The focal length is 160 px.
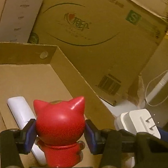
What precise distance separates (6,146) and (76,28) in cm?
37.3

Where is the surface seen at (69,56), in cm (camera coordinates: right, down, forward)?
(-3.9, -7.6, 44.7)

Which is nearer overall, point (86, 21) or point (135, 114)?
point (135, 114)

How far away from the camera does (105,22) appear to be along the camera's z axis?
37.7cm

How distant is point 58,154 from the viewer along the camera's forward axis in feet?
0.422

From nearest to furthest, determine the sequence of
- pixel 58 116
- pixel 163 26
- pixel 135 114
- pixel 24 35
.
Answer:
pixel 58 116, pixel 135 114, pixel 163 26, pixel 24 35

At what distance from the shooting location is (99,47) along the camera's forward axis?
0.410 m

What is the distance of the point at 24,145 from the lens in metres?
0.096

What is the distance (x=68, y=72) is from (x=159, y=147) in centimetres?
35.1

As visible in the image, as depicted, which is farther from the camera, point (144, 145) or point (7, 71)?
point (7, 71)

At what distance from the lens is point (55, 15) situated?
0.406 metres

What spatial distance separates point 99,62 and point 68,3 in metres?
0.174

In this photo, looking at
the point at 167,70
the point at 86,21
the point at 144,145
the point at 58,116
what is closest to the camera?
the point at 144,145

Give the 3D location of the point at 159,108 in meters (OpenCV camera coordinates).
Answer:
(0.457, 0.144, 0.911)

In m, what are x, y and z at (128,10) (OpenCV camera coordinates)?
(0.109, -0.169, 0.347)

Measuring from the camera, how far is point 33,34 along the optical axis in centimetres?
45.1

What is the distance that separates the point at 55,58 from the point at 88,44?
0.103 metres

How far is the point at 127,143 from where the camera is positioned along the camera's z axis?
0.327 feet

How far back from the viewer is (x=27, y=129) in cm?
11.2

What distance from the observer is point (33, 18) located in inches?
16.05

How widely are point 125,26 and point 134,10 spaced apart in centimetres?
4.5

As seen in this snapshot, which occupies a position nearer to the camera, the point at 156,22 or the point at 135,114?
the point at 135,114

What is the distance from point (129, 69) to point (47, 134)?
32.9 cm
